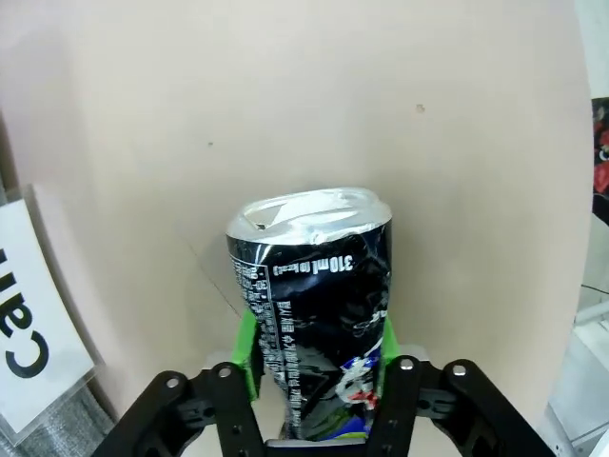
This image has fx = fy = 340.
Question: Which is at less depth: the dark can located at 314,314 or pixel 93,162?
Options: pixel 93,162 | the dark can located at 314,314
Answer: the dark can located at 314,314

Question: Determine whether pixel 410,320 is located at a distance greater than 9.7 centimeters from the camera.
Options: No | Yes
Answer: Yes

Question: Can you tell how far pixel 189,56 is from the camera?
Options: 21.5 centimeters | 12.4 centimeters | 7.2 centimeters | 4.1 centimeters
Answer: 12.4 centimeters

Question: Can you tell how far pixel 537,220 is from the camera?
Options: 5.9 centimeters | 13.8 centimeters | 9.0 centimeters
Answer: 13.8 centimeters

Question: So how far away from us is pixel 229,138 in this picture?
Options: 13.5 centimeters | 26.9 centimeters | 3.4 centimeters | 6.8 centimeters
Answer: 13.5 centimeters

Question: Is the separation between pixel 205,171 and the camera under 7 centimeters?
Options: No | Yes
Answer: No

